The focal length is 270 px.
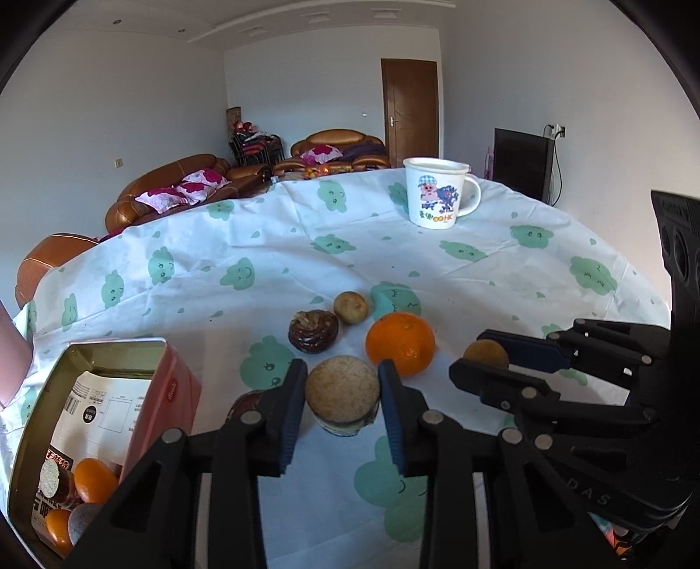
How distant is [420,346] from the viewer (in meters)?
0.165

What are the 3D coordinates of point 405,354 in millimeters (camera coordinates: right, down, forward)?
(39, 35, 163)

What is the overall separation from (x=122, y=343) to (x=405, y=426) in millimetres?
204

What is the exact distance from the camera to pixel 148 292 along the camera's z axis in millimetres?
288

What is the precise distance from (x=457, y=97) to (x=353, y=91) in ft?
5.263

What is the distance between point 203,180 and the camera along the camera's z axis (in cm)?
246.9

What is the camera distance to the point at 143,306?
0.265m

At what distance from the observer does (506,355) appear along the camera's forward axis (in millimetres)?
123

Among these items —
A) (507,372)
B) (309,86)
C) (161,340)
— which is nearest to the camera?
(507,372)

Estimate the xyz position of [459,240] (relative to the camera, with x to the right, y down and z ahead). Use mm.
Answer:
(163, -82, 342)

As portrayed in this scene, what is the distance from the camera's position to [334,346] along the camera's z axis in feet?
0.668

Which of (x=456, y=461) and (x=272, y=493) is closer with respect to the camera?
(x=456, y=461)

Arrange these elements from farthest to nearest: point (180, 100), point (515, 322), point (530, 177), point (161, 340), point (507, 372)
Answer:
point (180, 100) > point (530, 177) > point (515, 322) > point (161, 340) > point (507, 372)

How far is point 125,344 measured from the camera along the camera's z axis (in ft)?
0.500

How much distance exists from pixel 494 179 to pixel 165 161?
3527 mm

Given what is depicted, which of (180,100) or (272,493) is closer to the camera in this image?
(272,493)

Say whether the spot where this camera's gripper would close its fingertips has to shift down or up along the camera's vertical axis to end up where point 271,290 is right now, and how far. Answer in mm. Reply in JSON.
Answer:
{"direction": "up", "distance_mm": 44}

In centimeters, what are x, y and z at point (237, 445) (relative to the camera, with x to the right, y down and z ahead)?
(-3.0, 4.2, 6.4)

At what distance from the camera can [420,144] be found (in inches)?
145.46

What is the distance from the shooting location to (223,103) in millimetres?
3281

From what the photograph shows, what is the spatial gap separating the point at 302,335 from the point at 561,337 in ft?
0.564

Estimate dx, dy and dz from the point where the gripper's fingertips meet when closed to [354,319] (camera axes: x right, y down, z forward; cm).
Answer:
(1.0, -1.9, 8.3)

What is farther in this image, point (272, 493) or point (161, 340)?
point (161, 340)

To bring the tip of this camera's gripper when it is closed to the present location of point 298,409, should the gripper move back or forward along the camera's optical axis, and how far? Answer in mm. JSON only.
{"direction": "back", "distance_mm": 35}

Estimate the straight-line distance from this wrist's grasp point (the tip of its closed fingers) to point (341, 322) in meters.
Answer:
0.095

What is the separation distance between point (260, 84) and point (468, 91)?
321.1 cm

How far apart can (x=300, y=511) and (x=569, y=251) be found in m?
0.389
